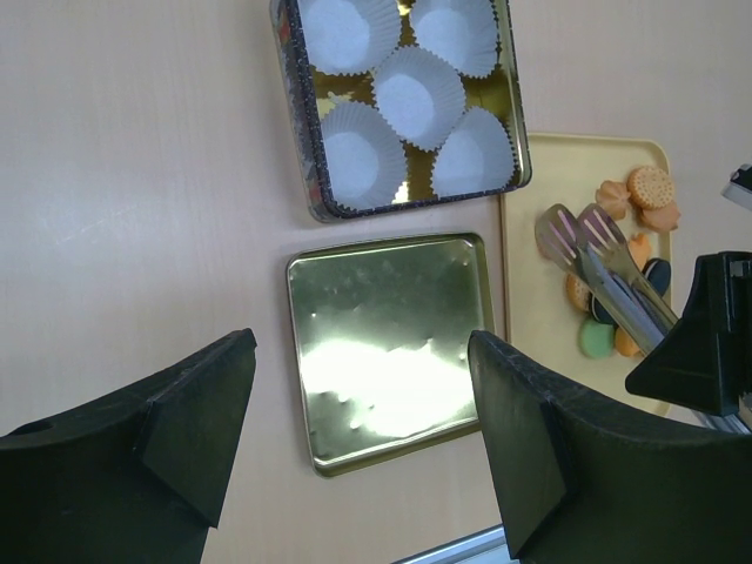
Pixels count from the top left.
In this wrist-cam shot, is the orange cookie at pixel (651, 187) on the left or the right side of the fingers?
right
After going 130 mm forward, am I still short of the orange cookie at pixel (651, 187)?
yes
